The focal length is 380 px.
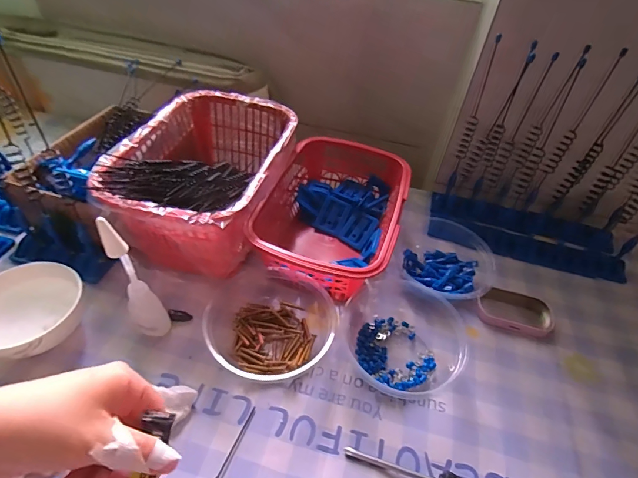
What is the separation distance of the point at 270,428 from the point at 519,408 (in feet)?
0.741

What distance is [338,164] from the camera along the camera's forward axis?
514mm

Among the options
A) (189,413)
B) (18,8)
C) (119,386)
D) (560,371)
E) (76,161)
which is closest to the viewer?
(119,386)

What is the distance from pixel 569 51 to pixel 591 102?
6.2cm

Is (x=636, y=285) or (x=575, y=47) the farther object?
(x=636, y=285)

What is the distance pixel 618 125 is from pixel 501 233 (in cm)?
16.8

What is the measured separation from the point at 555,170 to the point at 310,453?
1.392 ft

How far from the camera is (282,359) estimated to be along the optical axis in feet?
1.167

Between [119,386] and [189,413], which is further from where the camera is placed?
[189,413]

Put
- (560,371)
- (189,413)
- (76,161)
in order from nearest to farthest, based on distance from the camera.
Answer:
1. (189,413)
2. (560,371)
3. (76,161)

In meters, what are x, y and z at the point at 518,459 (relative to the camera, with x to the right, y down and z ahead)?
(0.167, 0.184, 0.312)

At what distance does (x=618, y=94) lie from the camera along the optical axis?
0.390 metres

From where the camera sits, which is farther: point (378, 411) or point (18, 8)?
point (18, 8)

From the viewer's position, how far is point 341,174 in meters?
0.520

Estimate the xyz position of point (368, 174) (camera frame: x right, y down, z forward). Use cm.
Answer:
(6.7, -8.7, 51.0)

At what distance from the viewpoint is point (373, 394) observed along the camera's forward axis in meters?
0.346

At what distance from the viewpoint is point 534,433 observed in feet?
1.078

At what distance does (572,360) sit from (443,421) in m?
0.160

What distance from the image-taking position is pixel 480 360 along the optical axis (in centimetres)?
37.4

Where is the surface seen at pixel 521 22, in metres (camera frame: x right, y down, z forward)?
(0.214, -0.230, 0.397)

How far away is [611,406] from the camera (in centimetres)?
35.1

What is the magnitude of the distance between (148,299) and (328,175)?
11.13 inches

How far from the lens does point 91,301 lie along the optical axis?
38.7 centimetres
